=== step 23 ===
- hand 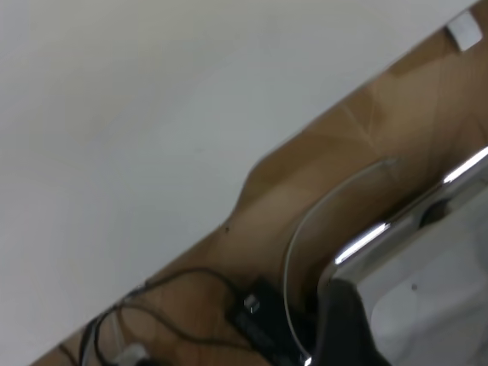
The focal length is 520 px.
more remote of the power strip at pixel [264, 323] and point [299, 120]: the power strip at pixel [264, 323]
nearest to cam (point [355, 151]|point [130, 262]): point [130, 262]
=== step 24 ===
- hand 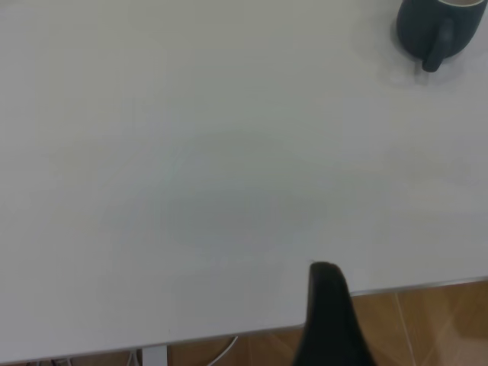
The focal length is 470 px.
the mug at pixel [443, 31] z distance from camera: 18.9 inches
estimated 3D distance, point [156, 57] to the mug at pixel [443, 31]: 12.5 inches
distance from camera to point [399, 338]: 48.1 inches
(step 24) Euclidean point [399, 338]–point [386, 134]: 34.4 inches
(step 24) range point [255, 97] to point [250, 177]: 4.0 inches
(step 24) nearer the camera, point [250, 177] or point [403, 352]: point [250, 177]
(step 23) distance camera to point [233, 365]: 45.9 inches
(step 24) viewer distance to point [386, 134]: 20.1 inches
